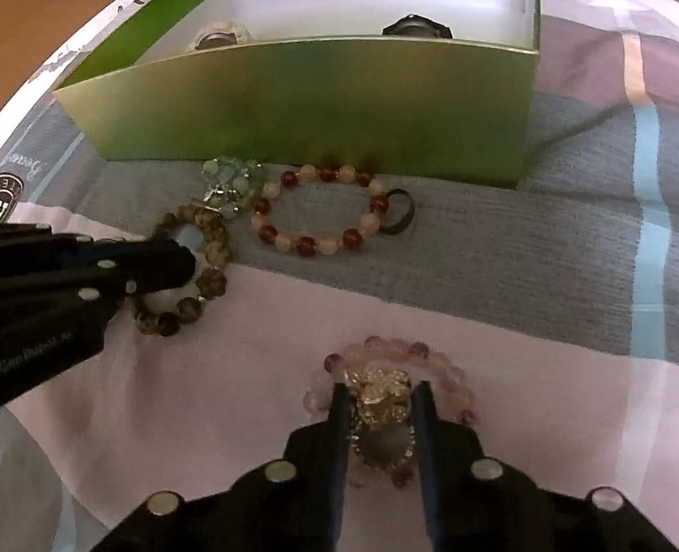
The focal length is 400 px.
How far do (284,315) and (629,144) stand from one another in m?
0.19

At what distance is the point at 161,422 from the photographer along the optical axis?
0.476 feet

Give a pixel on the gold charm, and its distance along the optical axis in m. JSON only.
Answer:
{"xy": [380, 383], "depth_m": 0.127}

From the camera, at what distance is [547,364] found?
0.401 feet

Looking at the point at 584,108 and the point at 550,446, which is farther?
the point at 584,108

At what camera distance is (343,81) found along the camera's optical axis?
5.42 inches

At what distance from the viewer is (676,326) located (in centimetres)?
11.3

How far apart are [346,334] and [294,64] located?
105 millimetres

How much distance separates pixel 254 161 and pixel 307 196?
0.04m

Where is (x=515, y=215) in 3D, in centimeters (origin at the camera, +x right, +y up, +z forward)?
(7.2, 2.6, 15.2)

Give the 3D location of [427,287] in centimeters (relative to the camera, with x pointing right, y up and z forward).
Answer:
(3.3, -0.4, 14.8)

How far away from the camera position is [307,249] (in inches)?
6.52

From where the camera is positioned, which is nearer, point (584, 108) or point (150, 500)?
point (150, 500)

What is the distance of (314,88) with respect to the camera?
0.478 ft

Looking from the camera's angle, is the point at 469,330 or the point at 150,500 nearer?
the point at 150,500

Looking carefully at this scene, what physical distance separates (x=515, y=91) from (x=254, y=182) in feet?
0.42

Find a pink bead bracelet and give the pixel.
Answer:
(391, 347)

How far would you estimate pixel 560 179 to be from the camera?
15.6 centimetres

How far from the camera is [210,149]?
205mm
